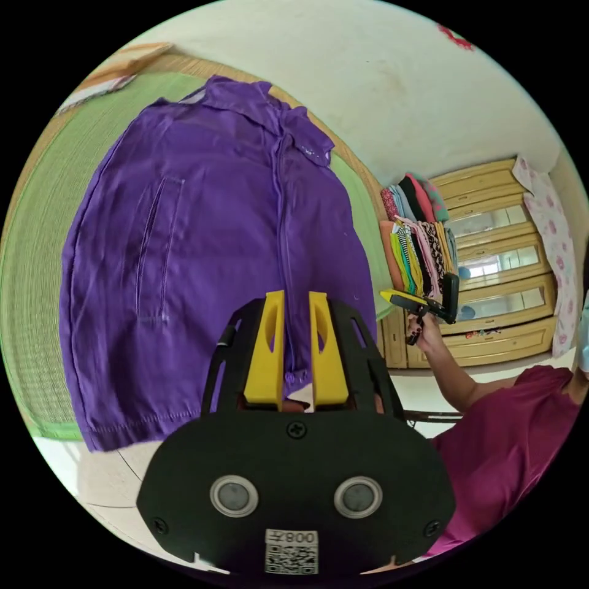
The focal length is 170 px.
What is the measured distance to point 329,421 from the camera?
49mm

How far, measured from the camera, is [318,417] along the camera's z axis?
5.0 centimetres
